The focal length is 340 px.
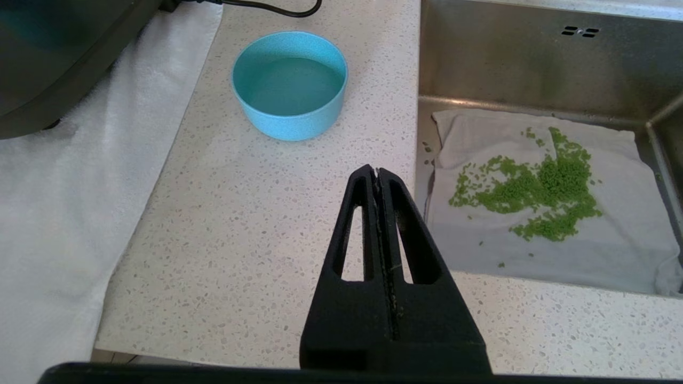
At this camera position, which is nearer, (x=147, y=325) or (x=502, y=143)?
(x=147, y=325)

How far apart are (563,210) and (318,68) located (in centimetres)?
51.2

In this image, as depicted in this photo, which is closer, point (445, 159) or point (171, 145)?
point (171, 145)

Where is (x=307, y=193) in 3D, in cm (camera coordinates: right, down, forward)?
(-3.7, 0.2, 34.6)

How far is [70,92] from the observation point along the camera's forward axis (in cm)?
31.6

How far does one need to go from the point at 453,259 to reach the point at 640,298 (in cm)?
27.6

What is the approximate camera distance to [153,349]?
28.8cm

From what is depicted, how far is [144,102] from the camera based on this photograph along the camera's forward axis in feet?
1.216

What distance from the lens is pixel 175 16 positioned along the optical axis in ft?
1.378

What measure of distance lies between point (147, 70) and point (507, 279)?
1.432 ft

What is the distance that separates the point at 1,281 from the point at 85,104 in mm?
185

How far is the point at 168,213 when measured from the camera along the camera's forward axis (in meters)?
0.334

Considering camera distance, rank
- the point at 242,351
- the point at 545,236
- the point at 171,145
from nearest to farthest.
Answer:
the point at 242,351 < the point at 171,145 < the point at 545,236

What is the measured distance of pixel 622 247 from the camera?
1.976 feet

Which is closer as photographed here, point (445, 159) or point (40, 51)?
point (40, 51)

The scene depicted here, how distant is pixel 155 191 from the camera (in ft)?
1.108

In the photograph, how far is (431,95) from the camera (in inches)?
27.23

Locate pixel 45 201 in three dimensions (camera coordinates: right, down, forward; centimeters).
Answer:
(-28.3, 0.9, 32.2)

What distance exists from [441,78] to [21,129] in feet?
1.979

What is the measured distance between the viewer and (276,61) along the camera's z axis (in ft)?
1.230

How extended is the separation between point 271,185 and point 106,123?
0.610ft

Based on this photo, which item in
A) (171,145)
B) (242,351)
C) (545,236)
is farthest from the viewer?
(545,236)

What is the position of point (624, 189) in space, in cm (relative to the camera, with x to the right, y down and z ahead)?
(52.6, -0.5, 63.9)
